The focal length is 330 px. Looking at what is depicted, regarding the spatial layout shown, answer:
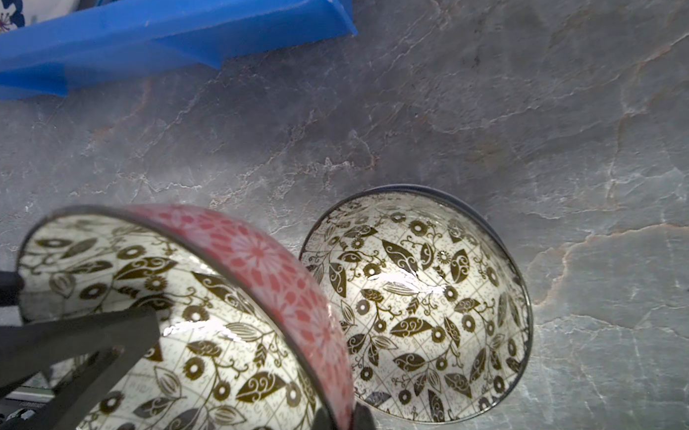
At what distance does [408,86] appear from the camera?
0.218m

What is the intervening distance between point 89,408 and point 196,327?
43 mm

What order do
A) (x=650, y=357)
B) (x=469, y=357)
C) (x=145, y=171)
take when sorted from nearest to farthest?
(x=469, y=357) < (x=650, y=357) < (x=145, y=171)

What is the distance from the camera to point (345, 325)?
206mm

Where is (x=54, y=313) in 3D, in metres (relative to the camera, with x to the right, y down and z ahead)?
(-0.112, 0.036, 0.125)

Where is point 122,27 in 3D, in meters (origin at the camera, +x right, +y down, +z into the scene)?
(-0.101, -0.079, 0.155)

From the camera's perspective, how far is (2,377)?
90 millimetres

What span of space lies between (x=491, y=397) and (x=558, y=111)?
0.499ft

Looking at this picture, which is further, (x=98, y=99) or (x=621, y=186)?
(x=98, y=99)

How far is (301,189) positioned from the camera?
0.247 metres

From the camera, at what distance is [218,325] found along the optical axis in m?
0.146

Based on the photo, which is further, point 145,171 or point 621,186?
point 145,171

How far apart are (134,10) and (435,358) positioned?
22.4cm

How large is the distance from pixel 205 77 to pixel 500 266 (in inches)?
9.31

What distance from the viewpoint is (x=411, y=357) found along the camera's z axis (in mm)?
201

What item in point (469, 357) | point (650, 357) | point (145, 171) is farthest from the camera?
point (145, 171)

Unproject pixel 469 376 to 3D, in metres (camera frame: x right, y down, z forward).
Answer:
(0.065, 0.080, 0.171)

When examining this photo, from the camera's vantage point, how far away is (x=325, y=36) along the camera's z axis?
8.63 inches

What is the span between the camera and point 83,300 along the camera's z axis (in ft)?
0.413

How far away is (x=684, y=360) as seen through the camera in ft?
0.643

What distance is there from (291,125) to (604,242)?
20.9cm

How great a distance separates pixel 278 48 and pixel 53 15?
154 mm
